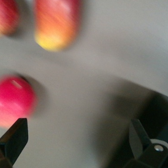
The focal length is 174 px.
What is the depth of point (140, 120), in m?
0.309
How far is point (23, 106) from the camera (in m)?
0.260
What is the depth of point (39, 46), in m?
0.294
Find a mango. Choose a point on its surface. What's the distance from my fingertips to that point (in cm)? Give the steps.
Where the fingertips would meet: pixel (78, 128), depth ≈ 16.4 cm
Mango: pixel (57, 6), depth ≈ 22.2 cm
Forward = object depth - fingertip depth = 22.2 - 16.4 = 5.8 cm
Right of the fingertips ≈ -3.1 cm
Down from the fingertips ≈ -13.4 cm
Straight-line distance = √(forward² + right² + down²) = √(5.8² + (-3.1)² + (-13.4)²) = 14.9 cm
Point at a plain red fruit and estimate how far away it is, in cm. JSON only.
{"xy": [9, 101], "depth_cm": 25.4}
